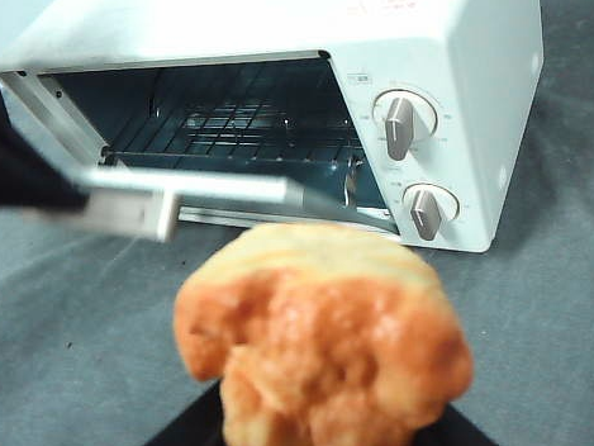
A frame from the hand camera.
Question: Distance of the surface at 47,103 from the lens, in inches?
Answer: Roughly 18.6 in.

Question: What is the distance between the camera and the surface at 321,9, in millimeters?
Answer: Roughly 318 mm.

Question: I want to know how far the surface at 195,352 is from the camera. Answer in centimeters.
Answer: Roughly 8.7 cm.

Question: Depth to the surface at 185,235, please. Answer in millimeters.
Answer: Roughly 554 mm.

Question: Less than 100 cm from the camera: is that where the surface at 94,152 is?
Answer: Yes.

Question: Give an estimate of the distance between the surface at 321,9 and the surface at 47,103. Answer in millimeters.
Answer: Roughly 265 mm.

